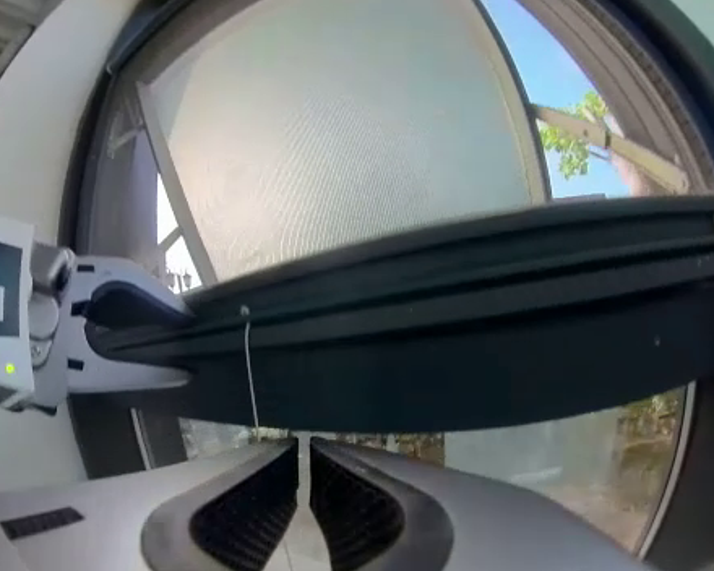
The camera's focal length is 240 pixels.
Operator: Quick one: depth of the spot at pixel x=252, y=292 (centimeters)?
Robot: 16.8 cm
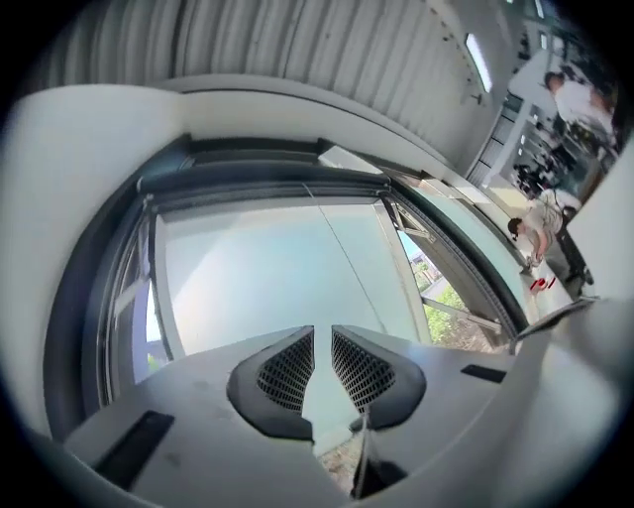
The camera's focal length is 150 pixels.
Operator: Quick one: depth of the screen at x=287, y=268 (centimeters)?
Robot: 39.9 cm
